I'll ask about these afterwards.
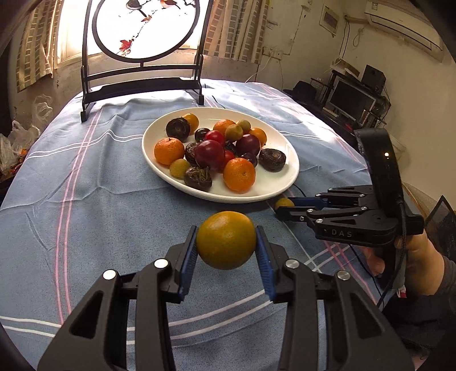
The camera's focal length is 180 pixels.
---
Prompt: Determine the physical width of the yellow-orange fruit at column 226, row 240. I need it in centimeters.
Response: 3.8 cm

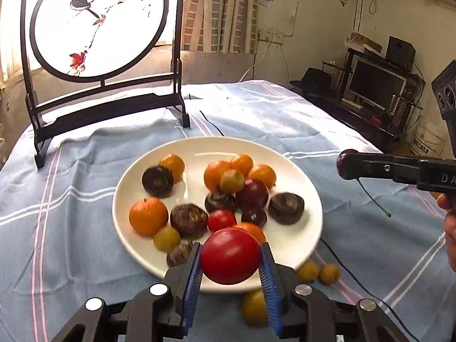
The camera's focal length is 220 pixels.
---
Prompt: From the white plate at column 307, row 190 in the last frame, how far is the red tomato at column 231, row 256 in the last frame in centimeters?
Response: 20.8 cm

